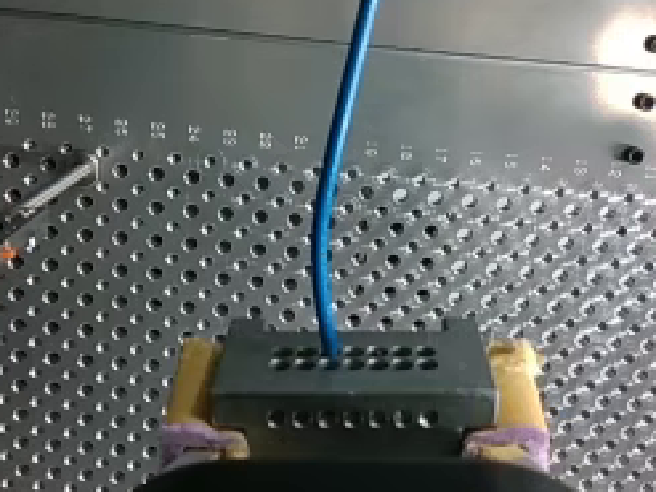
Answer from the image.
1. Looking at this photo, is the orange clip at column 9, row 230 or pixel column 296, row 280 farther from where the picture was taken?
pixel column 296, row 280
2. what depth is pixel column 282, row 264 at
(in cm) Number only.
47.1
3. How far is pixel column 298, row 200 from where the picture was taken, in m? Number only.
0.459
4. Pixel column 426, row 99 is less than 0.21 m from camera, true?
no
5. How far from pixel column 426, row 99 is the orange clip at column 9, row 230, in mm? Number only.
230
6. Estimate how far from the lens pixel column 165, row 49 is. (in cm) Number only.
43.5
